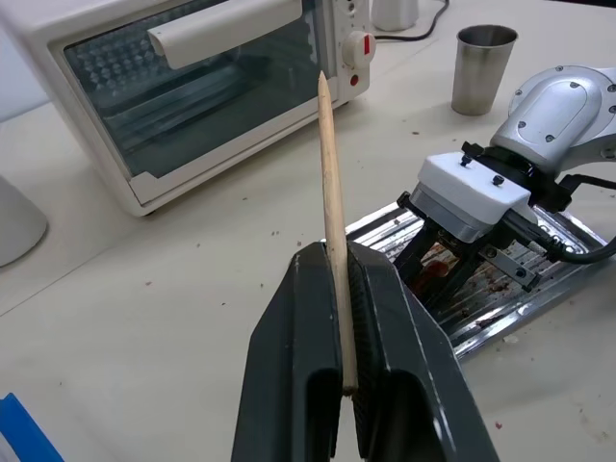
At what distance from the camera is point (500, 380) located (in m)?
0.239

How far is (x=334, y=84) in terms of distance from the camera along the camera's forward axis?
1.422 ft

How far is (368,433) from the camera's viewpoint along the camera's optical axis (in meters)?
0.067

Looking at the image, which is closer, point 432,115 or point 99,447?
point 99,447

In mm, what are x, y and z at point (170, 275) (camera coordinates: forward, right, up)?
(352, -126, -38)

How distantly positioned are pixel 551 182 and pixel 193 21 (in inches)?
10.78

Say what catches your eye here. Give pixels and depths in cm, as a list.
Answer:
- wooden skewer (329, 184): 11.1 cm

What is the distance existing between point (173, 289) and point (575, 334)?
31.3 centimetres

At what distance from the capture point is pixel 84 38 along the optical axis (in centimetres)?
26.6

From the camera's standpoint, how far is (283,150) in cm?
45.4

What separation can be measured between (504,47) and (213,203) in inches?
13.76

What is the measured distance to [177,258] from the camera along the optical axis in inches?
14.43

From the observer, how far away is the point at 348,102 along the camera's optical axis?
0.504 meters

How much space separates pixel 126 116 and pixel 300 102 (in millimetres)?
187

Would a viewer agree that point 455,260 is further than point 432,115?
No

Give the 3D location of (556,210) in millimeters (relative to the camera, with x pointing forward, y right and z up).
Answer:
(254, 169, 16)

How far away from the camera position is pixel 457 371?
61mm

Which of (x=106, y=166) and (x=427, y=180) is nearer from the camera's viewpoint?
(x=427, y=180)
